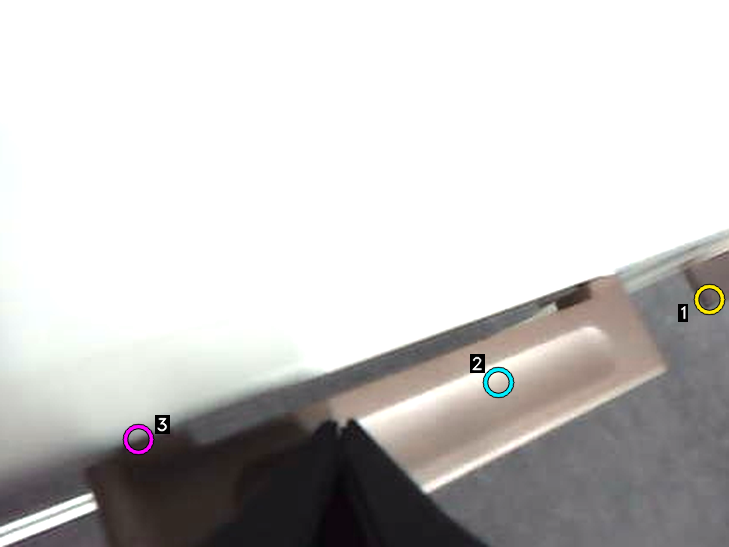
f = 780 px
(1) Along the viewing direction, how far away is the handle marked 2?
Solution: 167 mm.
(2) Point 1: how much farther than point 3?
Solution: 172 mm.
